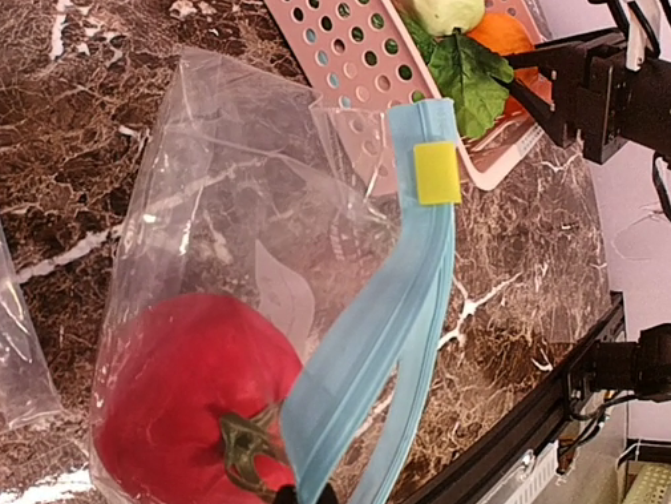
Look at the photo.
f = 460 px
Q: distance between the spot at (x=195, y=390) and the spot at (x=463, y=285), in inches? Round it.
about 10 inches

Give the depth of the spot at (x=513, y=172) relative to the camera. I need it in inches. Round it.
about 17 inches

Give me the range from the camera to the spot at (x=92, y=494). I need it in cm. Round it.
about 16 centimetres

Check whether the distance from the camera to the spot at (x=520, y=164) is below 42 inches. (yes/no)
yes

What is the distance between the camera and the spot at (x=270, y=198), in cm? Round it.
about 24 centimetres

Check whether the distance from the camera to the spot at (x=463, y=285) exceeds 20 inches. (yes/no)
no

